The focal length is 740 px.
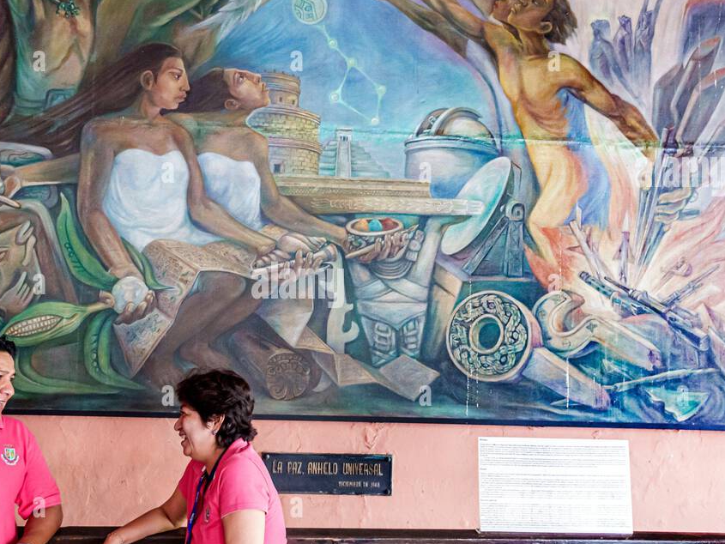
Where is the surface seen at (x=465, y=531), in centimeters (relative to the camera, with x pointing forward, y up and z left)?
(286, -101, -40)

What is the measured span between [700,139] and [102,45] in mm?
3122

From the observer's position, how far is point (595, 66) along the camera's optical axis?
4069mm

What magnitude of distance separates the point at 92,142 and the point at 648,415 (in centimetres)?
309

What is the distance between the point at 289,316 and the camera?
3.63 metres

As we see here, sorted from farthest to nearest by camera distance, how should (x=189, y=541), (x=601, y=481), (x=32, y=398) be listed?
(x=32, y=398) → (x=601, y=481) → (x=189, y=541)

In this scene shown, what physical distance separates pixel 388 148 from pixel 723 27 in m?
1.94

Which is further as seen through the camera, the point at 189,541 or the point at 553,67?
the point at 553,67

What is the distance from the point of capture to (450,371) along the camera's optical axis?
3.70 m

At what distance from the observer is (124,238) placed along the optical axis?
140 inches

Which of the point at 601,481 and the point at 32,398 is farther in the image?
the point at 32,398

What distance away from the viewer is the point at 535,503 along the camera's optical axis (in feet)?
9.06

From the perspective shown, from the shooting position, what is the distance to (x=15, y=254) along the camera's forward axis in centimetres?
347

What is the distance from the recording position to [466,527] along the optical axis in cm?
362

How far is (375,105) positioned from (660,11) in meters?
1.62

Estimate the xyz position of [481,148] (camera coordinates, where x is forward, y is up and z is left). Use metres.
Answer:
(3.90, 0.62, -0.60)

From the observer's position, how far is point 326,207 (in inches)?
147

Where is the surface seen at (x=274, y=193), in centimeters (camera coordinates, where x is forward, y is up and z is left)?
(371, 39, 44)

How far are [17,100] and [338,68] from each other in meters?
1.61

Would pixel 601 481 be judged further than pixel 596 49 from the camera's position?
No

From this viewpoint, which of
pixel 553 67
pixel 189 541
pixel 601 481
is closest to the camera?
pixel 189 541

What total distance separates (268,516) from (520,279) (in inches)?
87.0

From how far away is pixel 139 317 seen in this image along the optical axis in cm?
352
